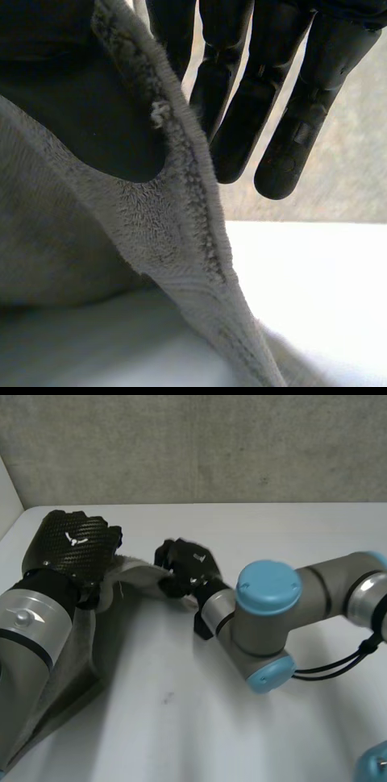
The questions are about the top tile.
- Tell me: the surface at (263,285) or the surface at (367,182), which is nearer the camera?
- the surface at (263,285)
- Estimate the camera's range to the surface at (266,144). No need to be exact.
- 63 centimetres
- Estimate the distance between the camera and the surface at (305,222). No need to be exact.
- 59 centimetres
